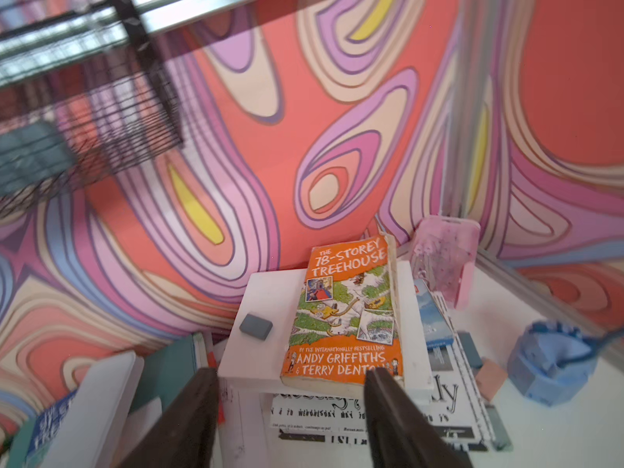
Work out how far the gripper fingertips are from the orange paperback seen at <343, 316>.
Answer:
24.2 cm
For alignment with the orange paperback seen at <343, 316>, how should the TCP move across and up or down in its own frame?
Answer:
right by 5.6 cm; down by 14.3 cm
